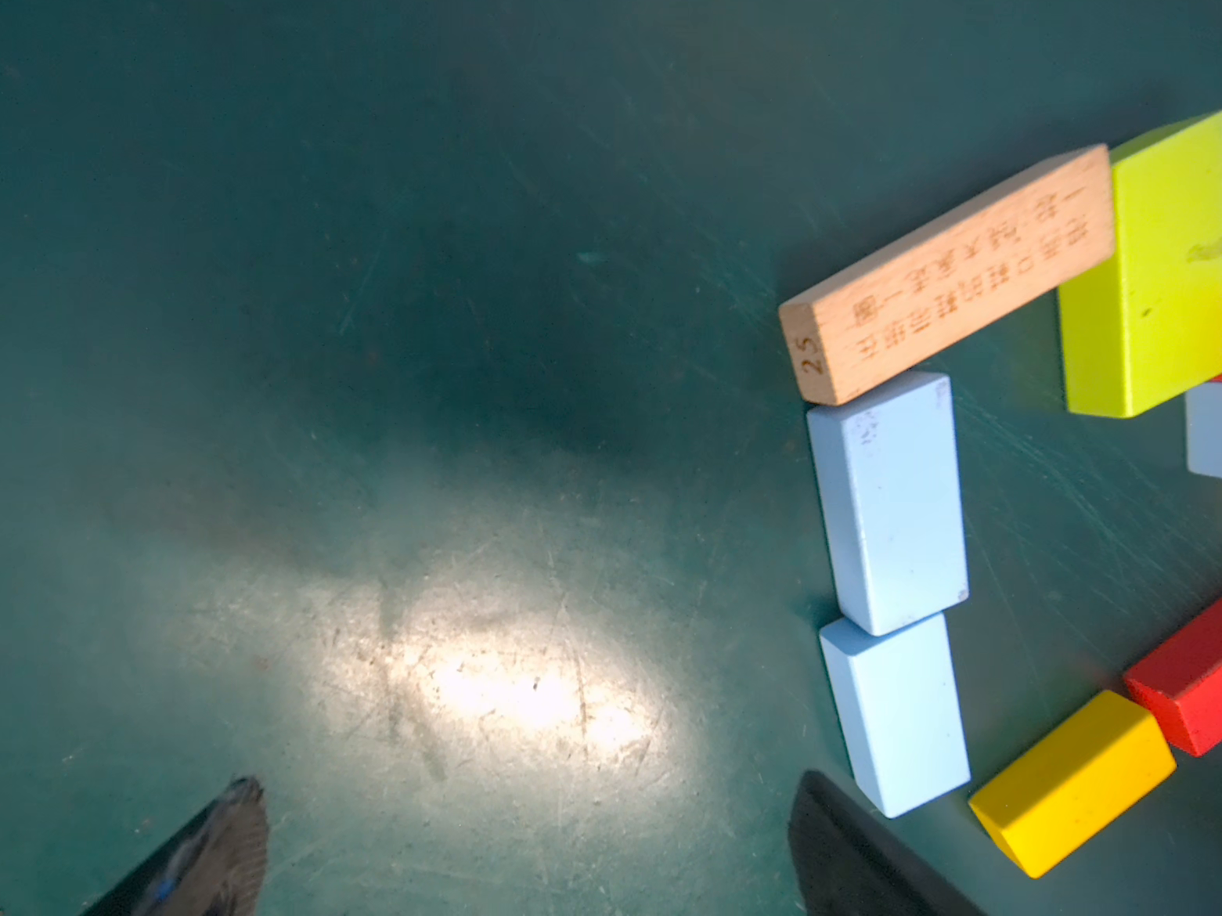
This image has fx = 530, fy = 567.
How wide do my fingers need to spread to hold the tan block near [1031, 232]? Round it.

1 inch

